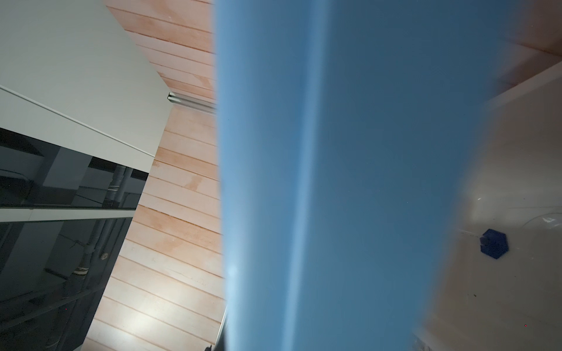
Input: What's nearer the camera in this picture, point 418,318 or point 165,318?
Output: Point 418,318
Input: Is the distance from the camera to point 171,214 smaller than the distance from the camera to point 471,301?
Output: No
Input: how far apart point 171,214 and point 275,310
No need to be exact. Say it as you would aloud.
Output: Eighty-four centimetres
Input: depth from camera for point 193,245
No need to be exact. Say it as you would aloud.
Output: Seventy-eight centimetres
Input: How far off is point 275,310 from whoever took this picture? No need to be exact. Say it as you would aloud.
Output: Seven centimetres
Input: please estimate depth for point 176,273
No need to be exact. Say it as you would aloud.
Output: Seventy-six centimetres
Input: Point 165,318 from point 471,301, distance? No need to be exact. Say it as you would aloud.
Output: Eighty-nine centimetres
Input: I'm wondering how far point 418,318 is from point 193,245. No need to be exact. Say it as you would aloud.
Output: Eighty-two centimetres
